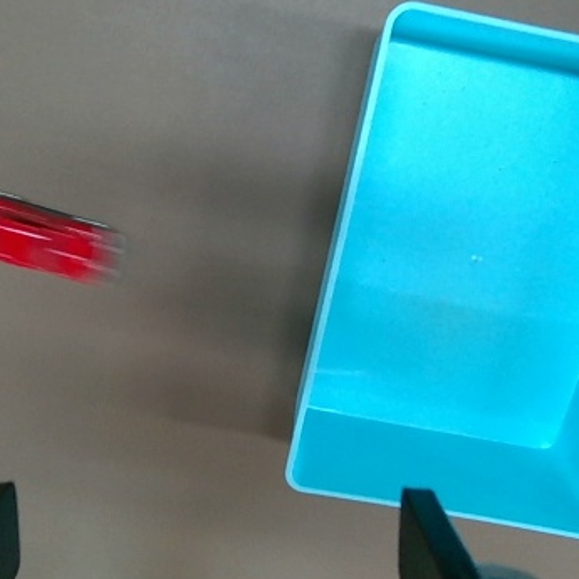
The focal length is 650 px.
Question: If the car were moved to the opposite side of the gripper, would it then be to the left of the gripper from the camera's view?
A) yes B) no
Answer: B

Question: If I draw an arrow from the car to the gripper, does it point left or right?
A) right B) left
Answer: A

